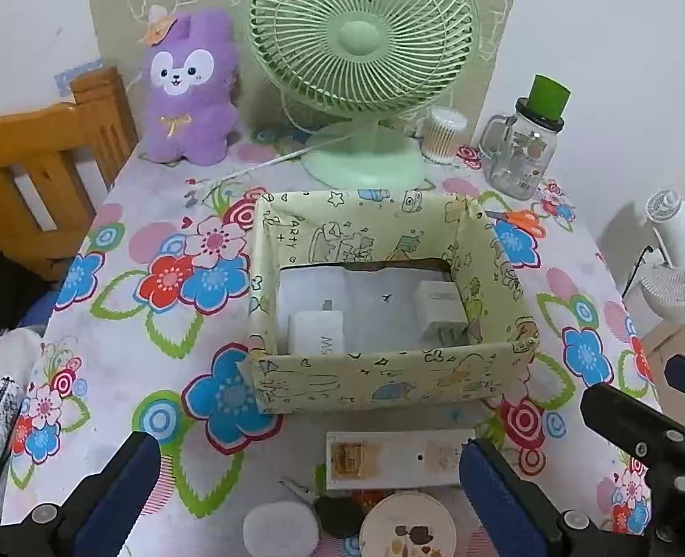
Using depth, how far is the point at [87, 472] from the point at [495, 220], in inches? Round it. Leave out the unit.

21

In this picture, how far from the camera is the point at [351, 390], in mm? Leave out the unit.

243

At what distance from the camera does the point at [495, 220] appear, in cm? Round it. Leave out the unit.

47

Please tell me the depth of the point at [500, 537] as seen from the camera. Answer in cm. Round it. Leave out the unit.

7

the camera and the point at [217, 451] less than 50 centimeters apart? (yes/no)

yes

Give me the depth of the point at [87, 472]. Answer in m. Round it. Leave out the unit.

0.22

